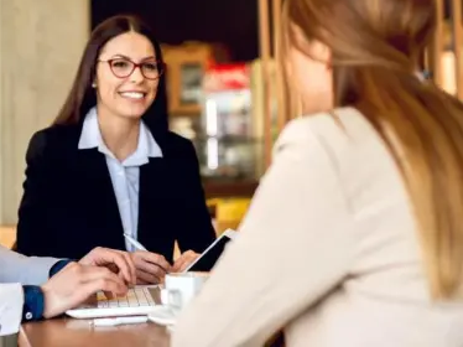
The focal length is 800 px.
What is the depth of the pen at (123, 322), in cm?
143.3
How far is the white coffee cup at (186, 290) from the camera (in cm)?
142.0
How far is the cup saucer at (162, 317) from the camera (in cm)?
140.6
